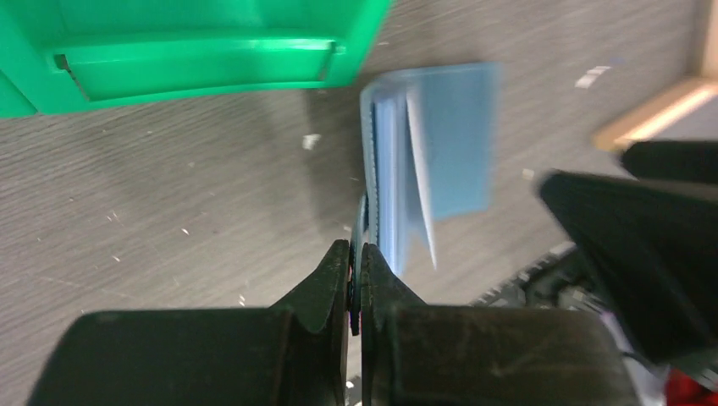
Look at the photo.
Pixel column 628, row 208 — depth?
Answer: The camera is 13 cm from pixel column 628, row 208.
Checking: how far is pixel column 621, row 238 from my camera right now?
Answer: It's about 13 cm away.
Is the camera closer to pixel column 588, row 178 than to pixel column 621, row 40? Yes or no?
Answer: Yes.
